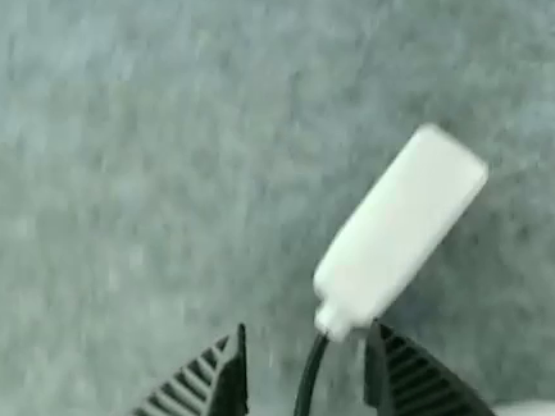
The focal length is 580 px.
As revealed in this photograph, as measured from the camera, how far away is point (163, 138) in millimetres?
180

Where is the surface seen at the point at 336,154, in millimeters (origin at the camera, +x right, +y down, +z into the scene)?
(18, -16, 176)

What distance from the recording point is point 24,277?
0.567 feet

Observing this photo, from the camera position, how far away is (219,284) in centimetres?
16.9

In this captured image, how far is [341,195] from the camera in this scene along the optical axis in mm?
173

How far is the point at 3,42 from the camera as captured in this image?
189 mm

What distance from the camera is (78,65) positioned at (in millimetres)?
186

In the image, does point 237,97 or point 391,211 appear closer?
point 391,211

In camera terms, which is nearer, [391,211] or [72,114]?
[391,211]

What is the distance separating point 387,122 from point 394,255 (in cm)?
5.5

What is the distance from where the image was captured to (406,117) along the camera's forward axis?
178mm

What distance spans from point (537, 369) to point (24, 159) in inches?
6.40

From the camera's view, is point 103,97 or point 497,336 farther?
point 103,97

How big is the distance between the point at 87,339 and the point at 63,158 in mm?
55

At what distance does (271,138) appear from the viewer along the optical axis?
17.8 centimetres

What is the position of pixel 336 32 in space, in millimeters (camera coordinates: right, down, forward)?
(19, -55, 185)

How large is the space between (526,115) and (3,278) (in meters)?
0.163

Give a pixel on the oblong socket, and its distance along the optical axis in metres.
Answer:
(403, 225), 0.139 metres
